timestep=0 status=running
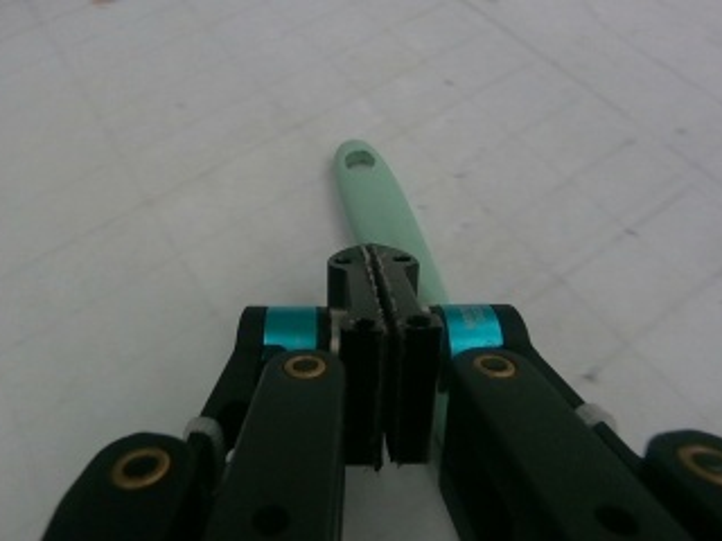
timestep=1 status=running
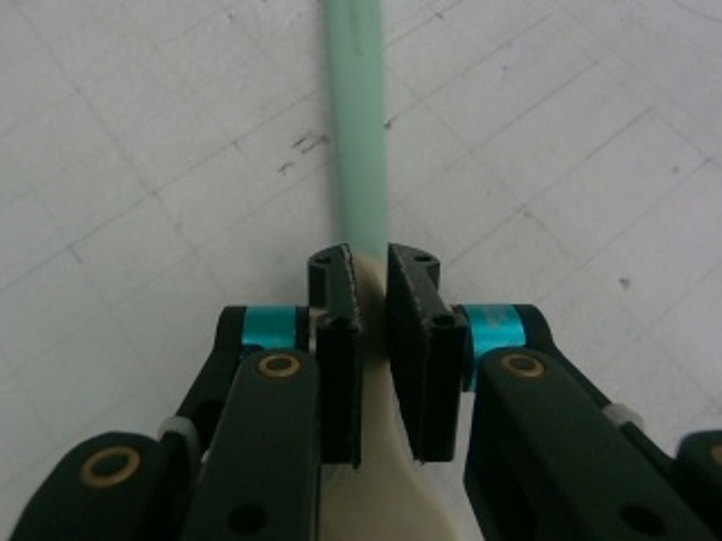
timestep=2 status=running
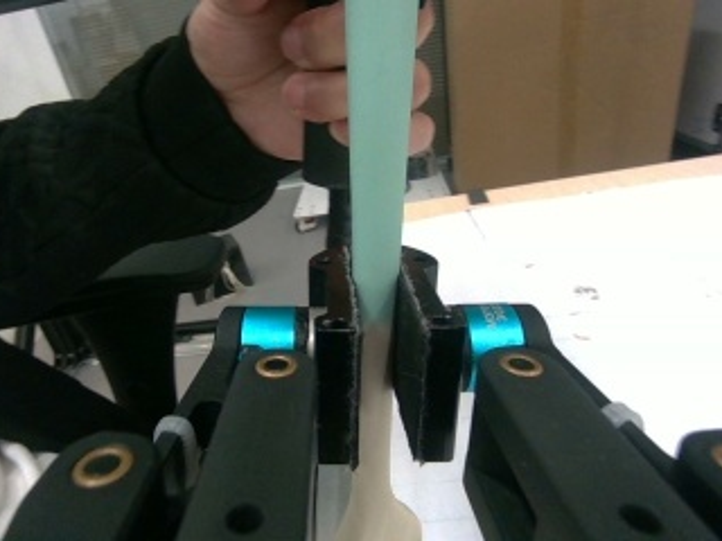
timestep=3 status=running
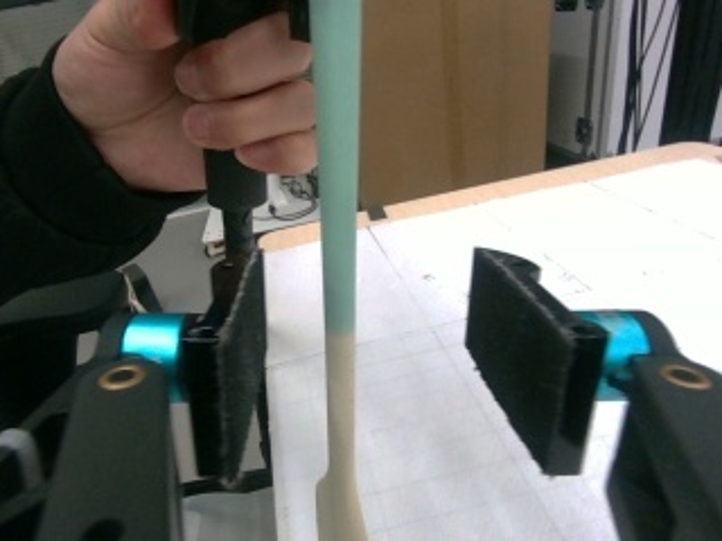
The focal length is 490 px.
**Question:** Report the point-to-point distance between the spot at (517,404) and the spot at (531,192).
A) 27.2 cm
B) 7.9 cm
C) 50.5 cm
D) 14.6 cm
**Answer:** C) 50.5 cm

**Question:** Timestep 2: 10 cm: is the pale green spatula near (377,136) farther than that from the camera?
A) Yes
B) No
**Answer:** B) No

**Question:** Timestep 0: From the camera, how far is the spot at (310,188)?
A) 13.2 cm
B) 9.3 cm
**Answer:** A) 13.2 cm

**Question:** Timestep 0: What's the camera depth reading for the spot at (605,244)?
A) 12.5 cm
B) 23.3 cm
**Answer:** A) 12.5 cm

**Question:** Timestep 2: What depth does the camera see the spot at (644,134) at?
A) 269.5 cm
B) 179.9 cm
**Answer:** B) 179.9 cm

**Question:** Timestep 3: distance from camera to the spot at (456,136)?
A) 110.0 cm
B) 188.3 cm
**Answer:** B) 188.3 cm

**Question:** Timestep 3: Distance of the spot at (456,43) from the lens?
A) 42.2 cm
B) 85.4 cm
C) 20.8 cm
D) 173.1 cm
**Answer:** D) 173.1 cm

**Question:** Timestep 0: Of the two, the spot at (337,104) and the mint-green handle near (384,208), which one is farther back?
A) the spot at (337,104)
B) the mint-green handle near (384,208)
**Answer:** A) the spot at (337,104)

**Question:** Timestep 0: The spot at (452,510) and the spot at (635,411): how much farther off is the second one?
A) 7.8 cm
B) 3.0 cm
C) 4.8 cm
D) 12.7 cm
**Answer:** B) 3.0 cm

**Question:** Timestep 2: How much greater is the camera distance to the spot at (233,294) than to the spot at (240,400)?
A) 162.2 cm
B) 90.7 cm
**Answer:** A) 162.2 cm

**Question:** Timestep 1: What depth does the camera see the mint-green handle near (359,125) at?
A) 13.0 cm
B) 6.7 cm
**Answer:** A) 13.0 cm

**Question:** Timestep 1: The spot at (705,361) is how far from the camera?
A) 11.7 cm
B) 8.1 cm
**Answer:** A) 11.7 cm

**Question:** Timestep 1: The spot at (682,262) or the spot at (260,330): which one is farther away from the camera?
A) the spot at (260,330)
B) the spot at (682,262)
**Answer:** B) the spot at (682,262)

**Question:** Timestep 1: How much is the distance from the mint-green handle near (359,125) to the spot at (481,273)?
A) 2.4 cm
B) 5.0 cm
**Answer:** B) 5.0 cm

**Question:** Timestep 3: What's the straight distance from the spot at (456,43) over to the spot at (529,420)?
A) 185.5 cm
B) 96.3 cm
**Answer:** A) 185.5 cm

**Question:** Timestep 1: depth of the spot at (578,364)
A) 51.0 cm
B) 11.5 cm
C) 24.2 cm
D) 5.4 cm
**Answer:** B) 11.5 cm

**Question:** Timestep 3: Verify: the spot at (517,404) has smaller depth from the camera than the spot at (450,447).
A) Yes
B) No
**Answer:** A) Yes

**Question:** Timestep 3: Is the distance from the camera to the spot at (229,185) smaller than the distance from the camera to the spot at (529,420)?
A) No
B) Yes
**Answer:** A) No

